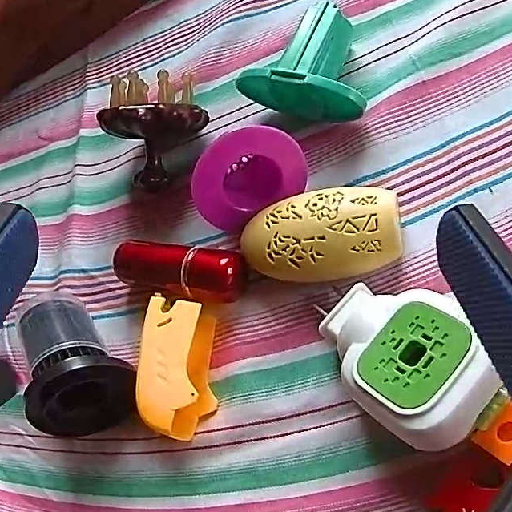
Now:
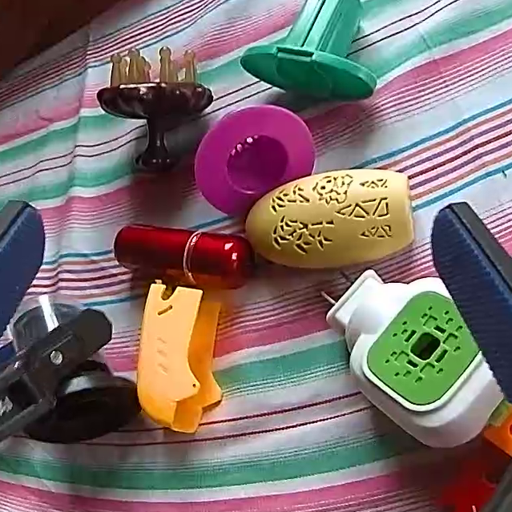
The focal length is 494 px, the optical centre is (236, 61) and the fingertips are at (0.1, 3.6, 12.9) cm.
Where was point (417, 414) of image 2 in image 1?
[405, 418]
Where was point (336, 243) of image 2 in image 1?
[328, 257]
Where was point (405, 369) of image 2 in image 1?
[393, 375]
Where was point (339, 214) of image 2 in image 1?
[330, 229]
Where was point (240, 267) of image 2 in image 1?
[235, 281]
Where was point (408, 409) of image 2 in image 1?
[397, 413]
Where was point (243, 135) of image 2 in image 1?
[239, 154]
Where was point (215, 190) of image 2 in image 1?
[211, 207]
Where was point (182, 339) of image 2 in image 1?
[181, 350]
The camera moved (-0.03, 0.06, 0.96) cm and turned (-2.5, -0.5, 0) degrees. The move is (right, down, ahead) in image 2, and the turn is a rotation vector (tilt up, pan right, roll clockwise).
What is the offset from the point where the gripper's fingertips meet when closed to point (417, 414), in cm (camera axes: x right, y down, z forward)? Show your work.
Same point in image 1: (405, 418)
Lens distortion: large, but it has little effect on this depth
With the camera's turn undone = (405, 418) rotated by (2.5, 0.5, 0) degrees = (405, 387)
Disparity in y = 387 - 414 = -27 px
Pixels from centre = 387 - 61 = 326 px
Depth = (focal length * move down - pixels from centre * move ahead) / disparity = (494 * 0.06 - 326 * 0.96) / (-27) = (29.64 - 312.96) / (-27) = -283.32 / (-27) = 10.5 cm
Right of the camera: about 5.1 cm
Down from the camera: about 9.9 cm
From the fingertips = (right, down, depth) - fingertips = (5.1, 9.9, 10.5) - (0.1, 3.6, 12.9) = (5.0, 6.3, -2.4) cm
Would closing now pinch that exact spot? no
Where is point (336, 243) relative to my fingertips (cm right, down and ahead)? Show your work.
Same point in image 1: (328, 257)
Lens distortion: too large to triangulate
Depth: about 19.0 cm
Right of the camera: about 4.1 cm
Down from the camera: about 7.5 cm
From the fingertips = (right, down, depth) - fingertips = (4.1, 7.5, 19.0) - (0.1, 3.6, 12.9) = (4.0, 3.9, 6.1) cm
Would closing now pinch that exact spot? no
